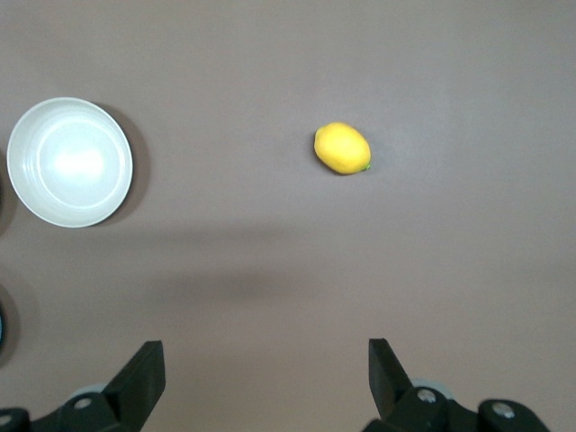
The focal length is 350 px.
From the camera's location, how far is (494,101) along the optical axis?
0.510 meters

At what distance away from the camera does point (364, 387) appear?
0.574 meters

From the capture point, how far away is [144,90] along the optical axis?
536mm

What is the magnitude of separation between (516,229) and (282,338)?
0.406 metres

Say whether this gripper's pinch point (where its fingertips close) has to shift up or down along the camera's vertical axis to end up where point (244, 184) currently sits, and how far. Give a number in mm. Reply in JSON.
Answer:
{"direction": "up", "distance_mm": 112}

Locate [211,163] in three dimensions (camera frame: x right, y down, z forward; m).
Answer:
(-0.124, -0.085, 0.545)

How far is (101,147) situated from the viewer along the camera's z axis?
544 mm

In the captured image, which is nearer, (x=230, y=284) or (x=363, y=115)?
(x=363, y=115)

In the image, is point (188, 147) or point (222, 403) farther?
point (222, 403)

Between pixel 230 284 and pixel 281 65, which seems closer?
pixel 281 65

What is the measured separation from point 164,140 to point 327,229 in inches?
11.43

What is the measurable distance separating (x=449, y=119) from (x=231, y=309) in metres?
0.451

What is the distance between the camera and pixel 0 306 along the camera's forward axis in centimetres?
59.5

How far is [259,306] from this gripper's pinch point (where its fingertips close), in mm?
416

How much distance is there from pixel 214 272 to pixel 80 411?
47.2cm

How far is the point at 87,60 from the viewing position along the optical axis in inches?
21.06

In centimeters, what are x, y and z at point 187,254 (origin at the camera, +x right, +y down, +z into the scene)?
(-16.6, 6.0, 56.5)

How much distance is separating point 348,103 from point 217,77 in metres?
0.203

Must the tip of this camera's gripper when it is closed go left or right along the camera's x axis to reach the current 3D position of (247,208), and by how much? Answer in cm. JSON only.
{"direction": "left", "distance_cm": 5.6}

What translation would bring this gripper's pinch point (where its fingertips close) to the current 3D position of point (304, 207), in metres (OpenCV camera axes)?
(0.033, -0.075, 0.382)

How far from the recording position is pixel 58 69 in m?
0.539

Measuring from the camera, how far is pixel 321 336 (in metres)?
0.568

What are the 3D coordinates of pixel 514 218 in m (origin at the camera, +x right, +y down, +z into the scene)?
(0.344, 0.001, 0.530)

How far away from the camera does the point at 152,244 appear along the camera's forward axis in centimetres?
56.6

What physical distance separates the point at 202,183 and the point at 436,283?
1.315ft
